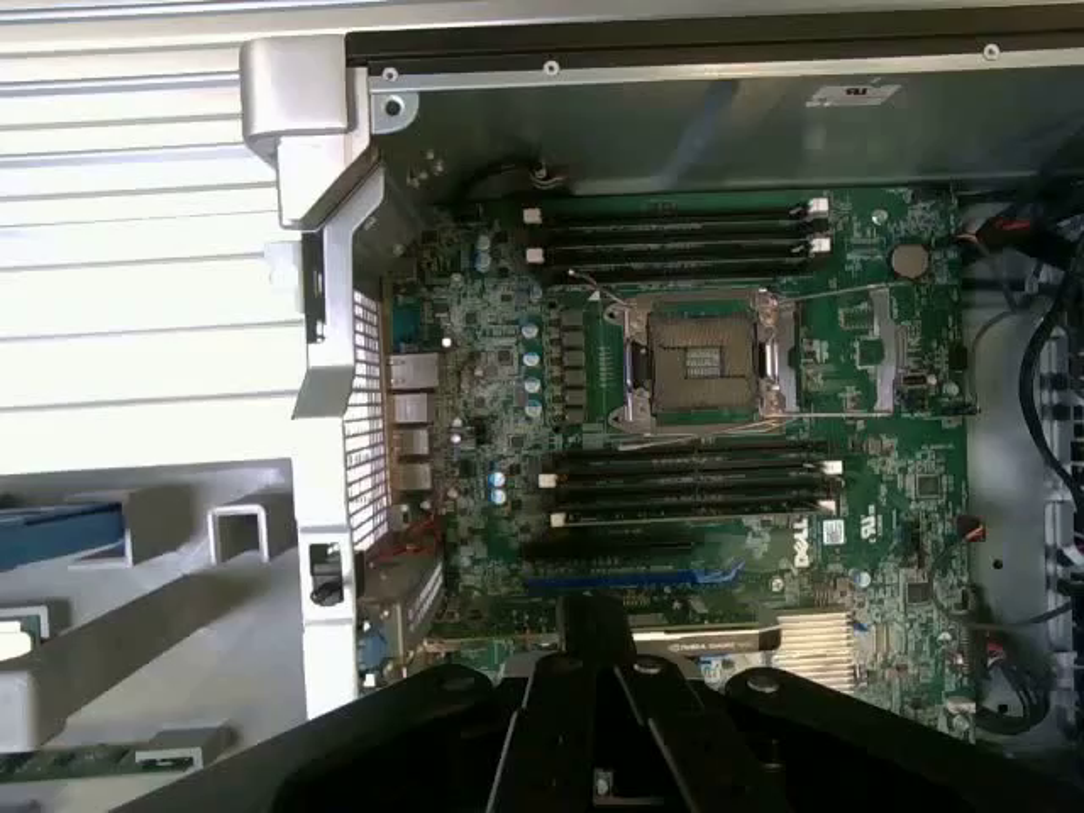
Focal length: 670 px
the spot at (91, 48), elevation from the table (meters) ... 0.00
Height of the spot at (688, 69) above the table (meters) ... 0.16
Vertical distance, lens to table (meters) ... 0.37
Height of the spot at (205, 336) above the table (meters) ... 0.00
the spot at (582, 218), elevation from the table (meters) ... 0.02
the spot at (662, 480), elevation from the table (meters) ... 0.02
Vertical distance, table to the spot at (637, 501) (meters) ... 0.02
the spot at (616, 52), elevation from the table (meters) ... 0.16
